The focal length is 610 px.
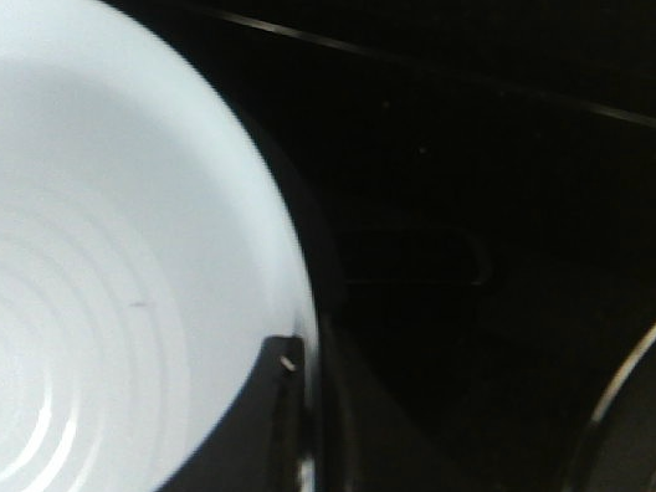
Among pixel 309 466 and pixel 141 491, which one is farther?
pixel 141 491

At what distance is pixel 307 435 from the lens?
102 millimetres

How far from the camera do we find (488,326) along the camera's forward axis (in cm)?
13.1

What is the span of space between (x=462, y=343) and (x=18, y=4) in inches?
4.69

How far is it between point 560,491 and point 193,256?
0.086 metres

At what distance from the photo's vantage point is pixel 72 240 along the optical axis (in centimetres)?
13.7

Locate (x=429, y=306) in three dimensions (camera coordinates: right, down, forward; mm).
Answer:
(22, 13, 133)

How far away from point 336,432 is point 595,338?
0.225ft

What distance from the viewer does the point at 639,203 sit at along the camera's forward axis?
0.421ft

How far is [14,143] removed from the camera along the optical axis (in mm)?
139

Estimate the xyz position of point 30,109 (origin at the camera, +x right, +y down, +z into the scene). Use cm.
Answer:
(-6.8, -3.1, 13.7)

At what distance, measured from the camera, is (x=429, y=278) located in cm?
13.3

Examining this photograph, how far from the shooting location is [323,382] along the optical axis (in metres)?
0.097

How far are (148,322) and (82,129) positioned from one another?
0.150 ft

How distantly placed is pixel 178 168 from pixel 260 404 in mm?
62

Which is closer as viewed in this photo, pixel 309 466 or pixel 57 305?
pixel 309 466

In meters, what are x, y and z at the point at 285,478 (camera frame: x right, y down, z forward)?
(-0.005, 0.027, 0.073)

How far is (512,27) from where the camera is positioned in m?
0.133

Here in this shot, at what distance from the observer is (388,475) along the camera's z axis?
72mm
